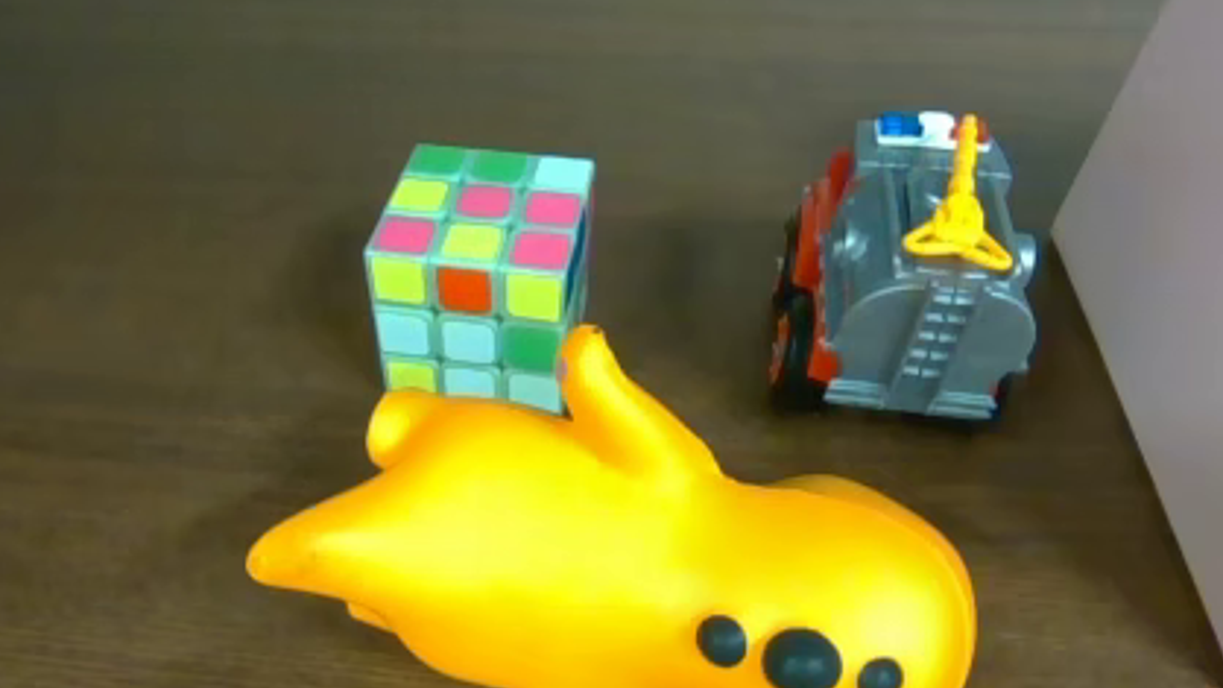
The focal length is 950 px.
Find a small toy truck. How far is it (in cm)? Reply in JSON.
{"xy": [911, 270], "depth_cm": 22.7}
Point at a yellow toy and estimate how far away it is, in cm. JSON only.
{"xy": [636, 598], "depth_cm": 18.7}
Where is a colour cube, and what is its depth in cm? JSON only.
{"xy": [481, 264], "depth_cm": 25.1}
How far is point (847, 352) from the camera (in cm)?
24.5
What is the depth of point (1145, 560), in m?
0.253
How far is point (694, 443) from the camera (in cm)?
19.6
